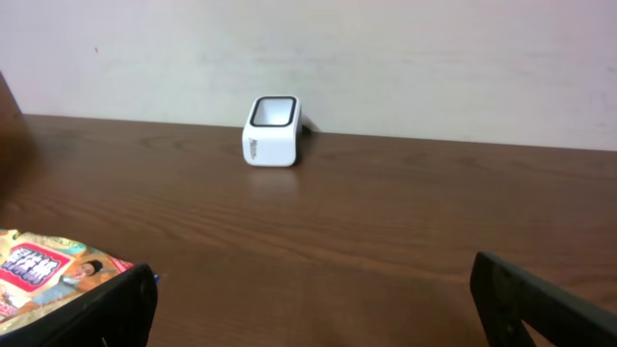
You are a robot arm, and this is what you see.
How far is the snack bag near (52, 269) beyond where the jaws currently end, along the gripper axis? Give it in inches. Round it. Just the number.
6
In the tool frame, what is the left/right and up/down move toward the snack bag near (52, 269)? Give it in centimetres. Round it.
left: 24, down: 13
